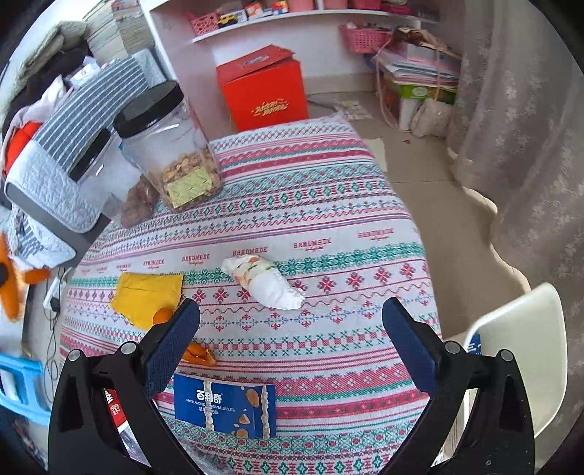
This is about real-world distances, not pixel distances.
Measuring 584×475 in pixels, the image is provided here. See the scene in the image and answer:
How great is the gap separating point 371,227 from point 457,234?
42.9cm

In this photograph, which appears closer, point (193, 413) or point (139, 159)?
point (193, 413)

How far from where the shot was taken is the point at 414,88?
53.0 centimetres

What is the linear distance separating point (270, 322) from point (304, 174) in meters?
0.191

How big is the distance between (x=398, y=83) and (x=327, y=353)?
73.0 centimetres

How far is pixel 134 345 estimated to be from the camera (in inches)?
2.40

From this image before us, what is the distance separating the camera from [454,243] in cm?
47.5

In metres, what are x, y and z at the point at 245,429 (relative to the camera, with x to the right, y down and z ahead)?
(-0.042, 0.169, 0.143)

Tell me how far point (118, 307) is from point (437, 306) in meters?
0.605

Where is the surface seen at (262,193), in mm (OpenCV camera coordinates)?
(-40, -59, 292)

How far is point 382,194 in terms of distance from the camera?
0.850 ft

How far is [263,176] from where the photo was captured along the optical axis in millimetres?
306

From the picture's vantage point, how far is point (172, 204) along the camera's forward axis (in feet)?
0.955

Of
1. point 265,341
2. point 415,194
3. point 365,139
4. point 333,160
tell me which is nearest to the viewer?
point 265,341

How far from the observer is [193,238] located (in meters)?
0.274

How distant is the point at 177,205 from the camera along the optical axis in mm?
290

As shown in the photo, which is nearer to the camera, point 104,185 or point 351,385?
point 351,385
